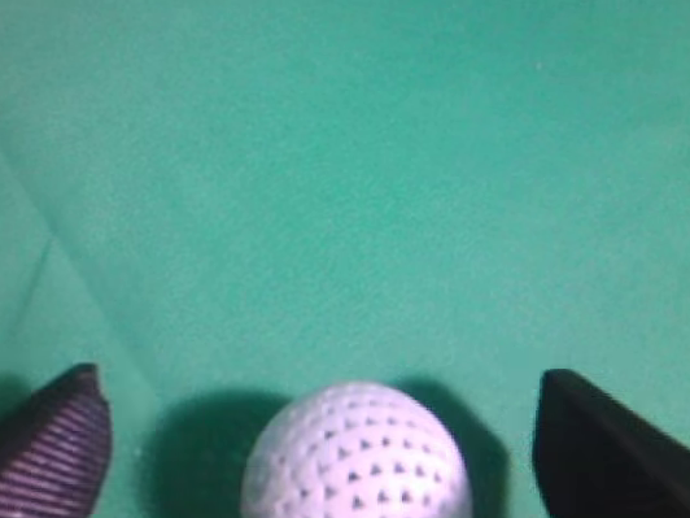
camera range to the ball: 10 centimetres
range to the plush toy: not in frame
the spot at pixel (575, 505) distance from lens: 11 centimetres
